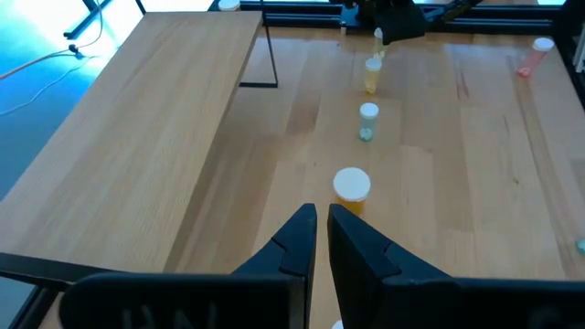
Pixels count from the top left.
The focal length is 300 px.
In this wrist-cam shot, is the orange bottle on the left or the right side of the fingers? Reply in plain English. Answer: Easy: right.
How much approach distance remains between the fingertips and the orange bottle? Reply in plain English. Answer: The orange bottle: 23.5 cm.
